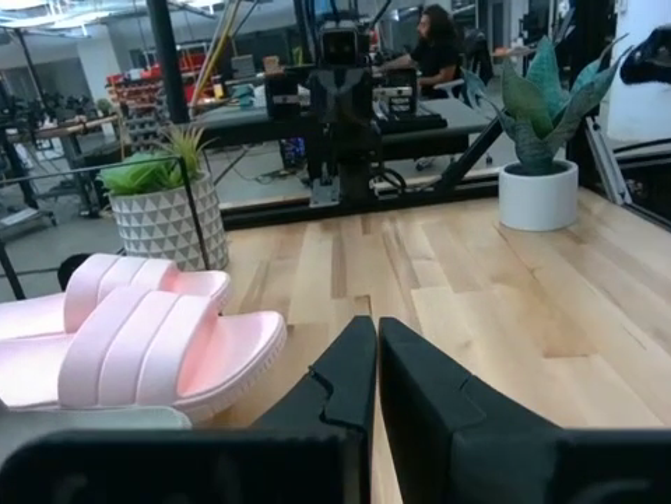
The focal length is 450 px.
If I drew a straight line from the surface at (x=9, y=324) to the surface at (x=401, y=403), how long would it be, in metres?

0.386

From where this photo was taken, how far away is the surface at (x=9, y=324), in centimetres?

35.3

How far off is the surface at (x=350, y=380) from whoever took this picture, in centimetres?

7.2

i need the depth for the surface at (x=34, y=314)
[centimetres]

36.2

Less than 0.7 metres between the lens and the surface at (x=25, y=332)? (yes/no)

Yes.

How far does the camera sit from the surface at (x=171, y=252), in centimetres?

55.3

